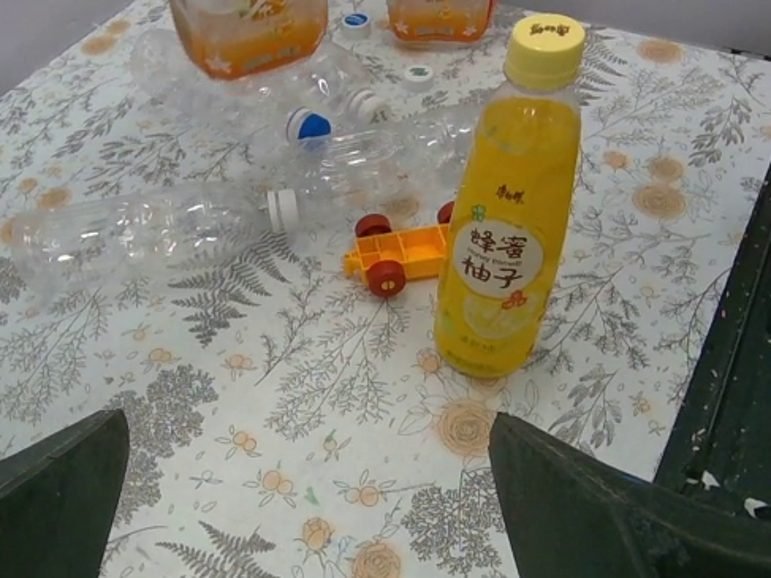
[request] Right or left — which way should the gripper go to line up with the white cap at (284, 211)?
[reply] Left.
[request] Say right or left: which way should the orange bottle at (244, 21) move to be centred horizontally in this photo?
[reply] Right.
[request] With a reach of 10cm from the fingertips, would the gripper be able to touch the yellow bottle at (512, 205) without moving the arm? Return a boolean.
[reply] False
